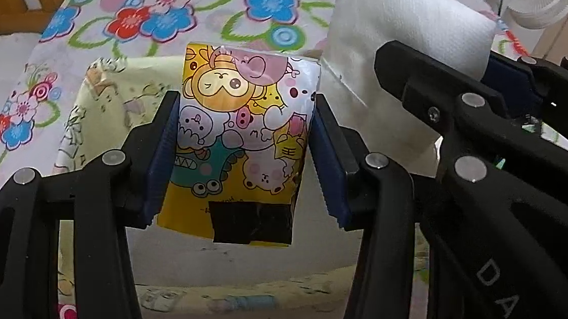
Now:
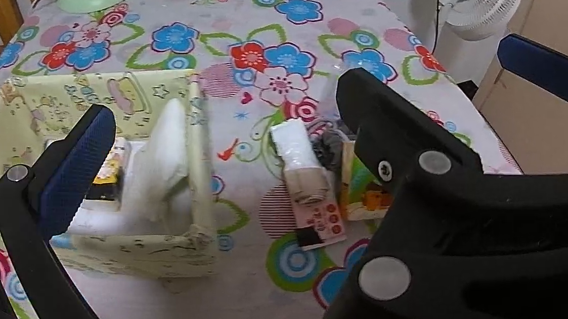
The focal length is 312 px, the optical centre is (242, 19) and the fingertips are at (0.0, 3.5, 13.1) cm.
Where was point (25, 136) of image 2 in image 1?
[116, 136]
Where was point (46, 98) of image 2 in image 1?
[154, 86]
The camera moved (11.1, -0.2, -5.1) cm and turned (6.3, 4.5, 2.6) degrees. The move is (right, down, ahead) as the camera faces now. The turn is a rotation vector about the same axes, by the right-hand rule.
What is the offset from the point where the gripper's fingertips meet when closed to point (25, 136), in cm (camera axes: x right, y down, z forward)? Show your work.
In image 1: (116, 136)
Lens distortion: too large to triangulate
Estimated depth ~ 24.0 cm
Right of the camera ~ -21.7 cm
Down from the camera ~ 11.8 cm
From the fingertips = (right, down, depth) - fingertips = (-21.7, 11.8, 24.0) - (0.0, 3.5, 13.1) = (-21.7, 8.3, 10.9) cm
Would the fingertips close on that exact spot? no
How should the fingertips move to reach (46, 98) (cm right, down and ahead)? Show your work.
In image 1: (154, 86)
Lens distortion: too large to triangulate
Estimated depth ~ 25.1 cm
Right of the camera ~ -18.8 cm
Down from the camera ~ 7.6 cm
From the fingertips = (right, down, depth) - fingertips = (-18.8, 7.6, 25.1) - (0.0, 3.5, 13.1) = (-18.8, 4.1, 12.0) cm
Would the fingertips close on that exact spot? no
